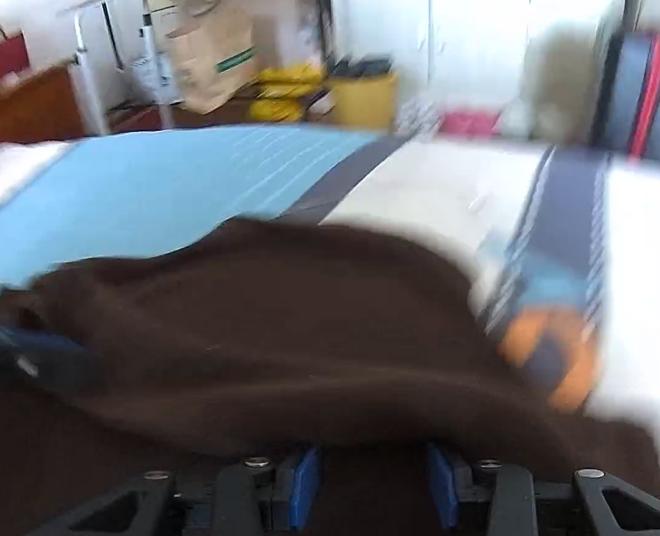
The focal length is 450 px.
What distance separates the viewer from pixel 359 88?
1.378m

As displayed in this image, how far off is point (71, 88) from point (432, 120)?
1237 millimetres

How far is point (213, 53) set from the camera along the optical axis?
1459mm

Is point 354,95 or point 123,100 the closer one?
point 354,95

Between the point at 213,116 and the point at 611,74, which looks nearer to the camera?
the point at 611,74

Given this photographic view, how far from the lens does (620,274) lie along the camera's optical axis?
0.868ft

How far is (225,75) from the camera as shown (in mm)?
1521

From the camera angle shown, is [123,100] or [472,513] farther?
[123,100]

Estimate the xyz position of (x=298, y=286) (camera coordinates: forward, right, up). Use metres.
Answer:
(0.233, -0.016, -0.009)

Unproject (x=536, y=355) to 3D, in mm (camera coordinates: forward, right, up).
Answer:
(214, 105, -42)

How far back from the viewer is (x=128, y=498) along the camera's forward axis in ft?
0.252

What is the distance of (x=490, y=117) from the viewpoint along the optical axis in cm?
162.0

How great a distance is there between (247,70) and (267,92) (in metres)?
0.140

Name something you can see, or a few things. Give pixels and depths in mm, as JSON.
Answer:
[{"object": "garment", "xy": [287, 334], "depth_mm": 205}, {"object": "yellow bin", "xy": [364, 97], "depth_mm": 1399}]

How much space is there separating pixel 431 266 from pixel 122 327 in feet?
0.513

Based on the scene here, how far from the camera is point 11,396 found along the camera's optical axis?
186mm

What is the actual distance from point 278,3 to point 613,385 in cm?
191.1

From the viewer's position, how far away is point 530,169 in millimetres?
390
